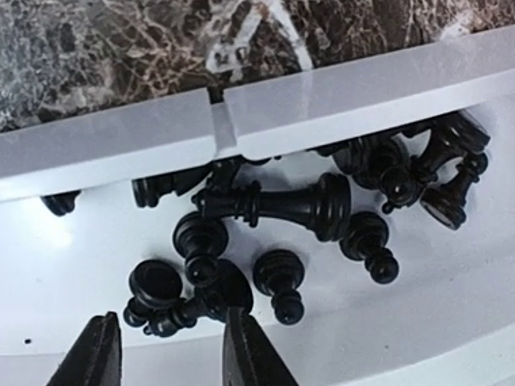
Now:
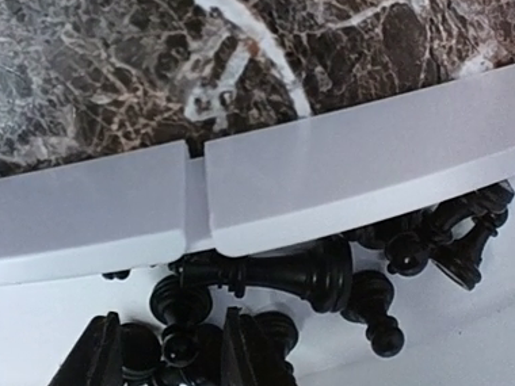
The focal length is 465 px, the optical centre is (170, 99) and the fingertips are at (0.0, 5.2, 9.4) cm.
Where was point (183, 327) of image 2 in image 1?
[204, 252]
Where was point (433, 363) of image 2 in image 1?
[426, 302]
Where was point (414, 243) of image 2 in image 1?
[403, 174]
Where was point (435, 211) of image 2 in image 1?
[423, 154]
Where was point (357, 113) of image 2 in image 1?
[351, 65]
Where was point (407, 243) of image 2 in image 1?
[397, 174]
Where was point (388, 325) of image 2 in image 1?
[384, 255]
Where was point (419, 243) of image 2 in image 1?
[408, 175]
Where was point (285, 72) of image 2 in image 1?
[290, 32]
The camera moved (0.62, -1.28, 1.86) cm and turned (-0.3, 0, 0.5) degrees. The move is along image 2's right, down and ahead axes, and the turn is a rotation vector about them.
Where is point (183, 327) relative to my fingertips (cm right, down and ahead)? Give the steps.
In image 1: (204, 252)
Lens distortion: too large to triangulate
Depth by eye ≈ 10.7 cm
Right of the camera ≈ 0.3 cm
Down from the camera ≈ 5.7 cm
Offset = (right, down, depth) − fingertips = (0.3, 5.7, 10.7) − (0.0, 5.2, 9.4) = (0.3, 0.5, 1.3) cm
Would the fingertips close on that exact spot? maybe
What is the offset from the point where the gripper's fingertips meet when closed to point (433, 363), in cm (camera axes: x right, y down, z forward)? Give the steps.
In image 1: (426, 302)
Lens distortion: too large to triangulate
Depth by eye ≈ 10.6 cm
Right of the camera ≈ 7.7 cm
Down from the camera ≈ 7.7 cm
Offset = (right, down, depth) − fingertips = (7.7, 7.7, 10.6) − (0.0, 5.2, 9.4) = (7.7, 2.5, 1.2) cm
Would the fingertips close on that exact spot? no
